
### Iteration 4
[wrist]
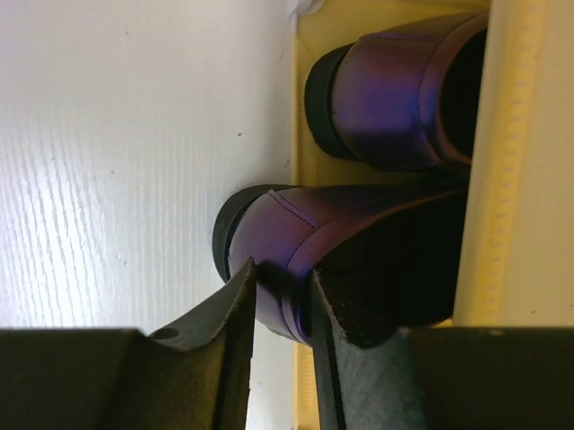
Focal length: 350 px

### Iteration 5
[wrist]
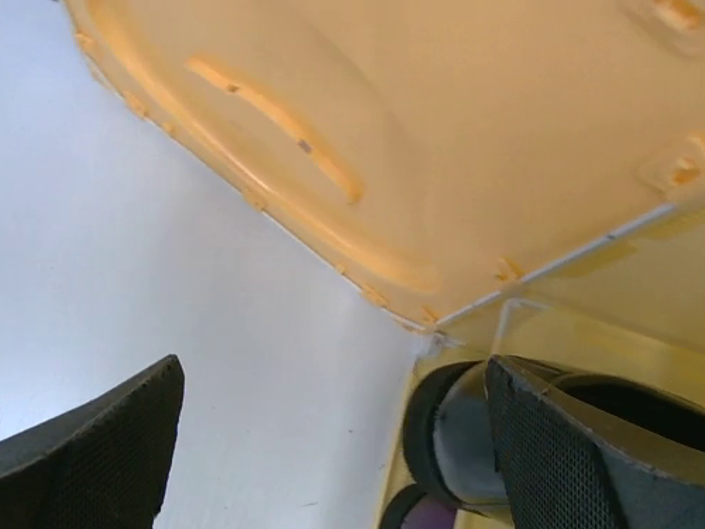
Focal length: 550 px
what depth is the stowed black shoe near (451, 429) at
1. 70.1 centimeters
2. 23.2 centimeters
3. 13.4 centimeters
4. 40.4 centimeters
2. 23.2 centimeters
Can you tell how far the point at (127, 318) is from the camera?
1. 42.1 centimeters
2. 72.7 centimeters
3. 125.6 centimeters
1. 42.1 centimeters
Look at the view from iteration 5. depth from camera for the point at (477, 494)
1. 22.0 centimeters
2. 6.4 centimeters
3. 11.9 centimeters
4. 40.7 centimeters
1. 22.0 centimeters
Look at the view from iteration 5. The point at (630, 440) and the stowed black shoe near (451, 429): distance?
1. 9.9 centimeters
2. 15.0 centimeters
2. 15.0 centimeters
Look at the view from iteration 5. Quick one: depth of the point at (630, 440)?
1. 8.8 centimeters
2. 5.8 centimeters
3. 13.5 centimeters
1. 8.8 centimeters
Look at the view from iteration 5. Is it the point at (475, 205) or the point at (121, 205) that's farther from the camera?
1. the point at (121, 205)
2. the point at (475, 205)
1. the point at (121, 205)
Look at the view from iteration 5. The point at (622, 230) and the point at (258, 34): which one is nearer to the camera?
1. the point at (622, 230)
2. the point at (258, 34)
1. the point at (622, 230)
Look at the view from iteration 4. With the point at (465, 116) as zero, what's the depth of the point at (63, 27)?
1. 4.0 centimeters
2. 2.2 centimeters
1. 4.0 centimeters
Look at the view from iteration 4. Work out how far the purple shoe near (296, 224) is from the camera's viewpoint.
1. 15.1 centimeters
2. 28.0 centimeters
1. 15.1 centimeters
